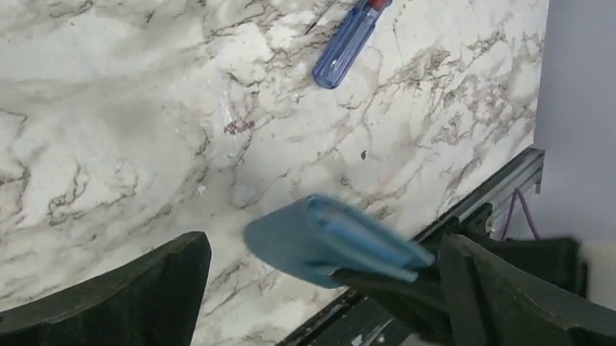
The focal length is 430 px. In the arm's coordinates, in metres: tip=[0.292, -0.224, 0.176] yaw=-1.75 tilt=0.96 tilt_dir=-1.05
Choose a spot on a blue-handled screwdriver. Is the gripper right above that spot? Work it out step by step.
Blue-handled screwdriver: pixel (356, 28)
Spot straight below the gripper: (132, 164)
Error right in the image: about 0.178 m
Error up in the image: about 0.080 m
Image right, in the arm's axes = (cos(yaw), sin(yaw)) = (cos(-1.75), sin(-1.75)) = (-0.178, -0.984)
Image up, in the arm's axes = (-sin(yaw), cos(yaw)) = (0.984, -0.178)
Move = error right * image right + error up * image up = 0.178 * (-0.178, -0.984) + 0.080 * (0.984, -0.178) = (0.047, -0.189) m
New position = tip + move = (0.292, -0.224) + (0.047, -0.189) = (0.339, -0.413) m
Length of the move = sqrt(0.047^2 + (-0.189)^2) = 0.195 m
Lined up (within 0.02 m)? 0.195 >= 0.02, so no
